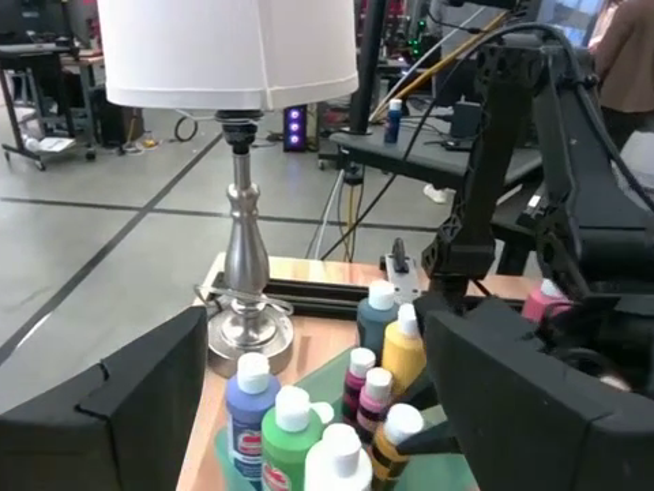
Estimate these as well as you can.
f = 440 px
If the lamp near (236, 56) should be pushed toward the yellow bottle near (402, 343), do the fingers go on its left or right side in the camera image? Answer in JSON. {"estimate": "left"}
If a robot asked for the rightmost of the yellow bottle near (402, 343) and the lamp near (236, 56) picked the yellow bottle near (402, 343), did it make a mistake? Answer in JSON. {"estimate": "no"}
